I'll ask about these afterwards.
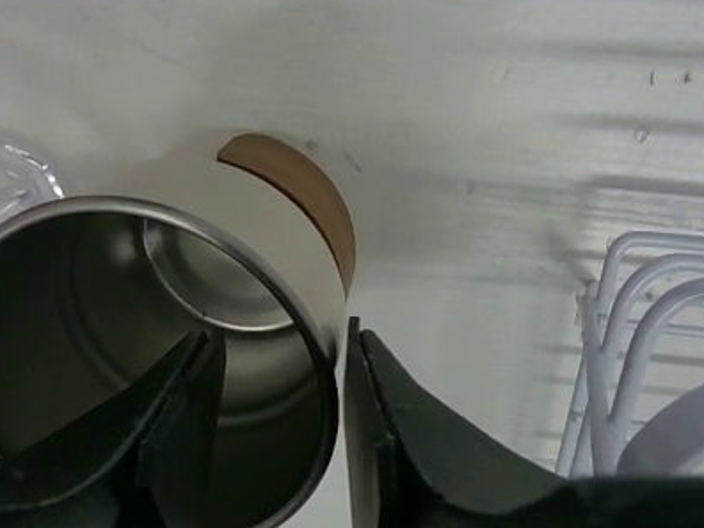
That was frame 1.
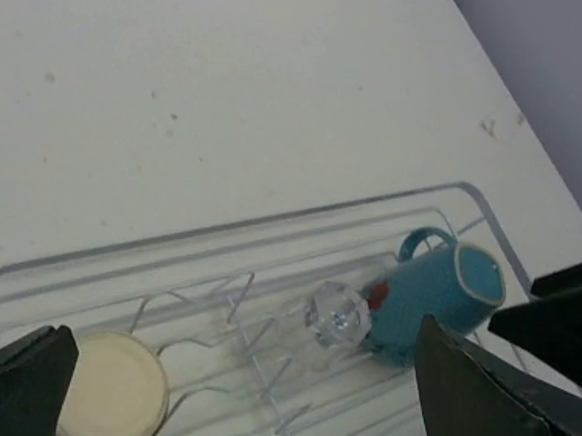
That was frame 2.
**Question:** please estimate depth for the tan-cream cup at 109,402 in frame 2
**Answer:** Roughly 288 millimeters.

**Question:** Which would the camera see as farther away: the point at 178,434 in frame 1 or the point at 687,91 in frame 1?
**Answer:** It's the point at 687,91 in frame 1.

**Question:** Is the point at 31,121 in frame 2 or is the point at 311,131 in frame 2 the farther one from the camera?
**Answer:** The point at 311,131 in frame 2 is more distant.

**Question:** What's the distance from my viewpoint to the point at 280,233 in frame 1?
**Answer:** It's roughly 142 millimeters from the lens.

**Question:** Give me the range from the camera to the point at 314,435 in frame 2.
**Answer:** I'd estimate 456 millimeters.

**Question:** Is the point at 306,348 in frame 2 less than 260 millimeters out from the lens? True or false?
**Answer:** false

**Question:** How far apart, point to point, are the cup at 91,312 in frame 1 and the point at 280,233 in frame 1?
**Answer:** I'd say 57 millimeters.

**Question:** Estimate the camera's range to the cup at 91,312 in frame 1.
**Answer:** Its depth is about 166 millimeters.

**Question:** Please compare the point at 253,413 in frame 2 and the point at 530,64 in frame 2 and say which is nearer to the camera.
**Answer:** The point at 253,413 in frame 2 sits closer.

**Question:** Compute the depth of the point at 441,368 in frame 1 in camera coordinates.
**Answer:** Maybe 207 millimeters.

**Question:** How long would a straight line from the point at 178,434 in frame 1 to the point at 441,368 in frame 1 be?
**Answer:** The distance is about 120 millimeters.

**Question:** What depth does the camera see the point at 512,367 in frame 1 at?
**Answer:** The point at 512,367 in frame 1 sits about 203 millimeters away.

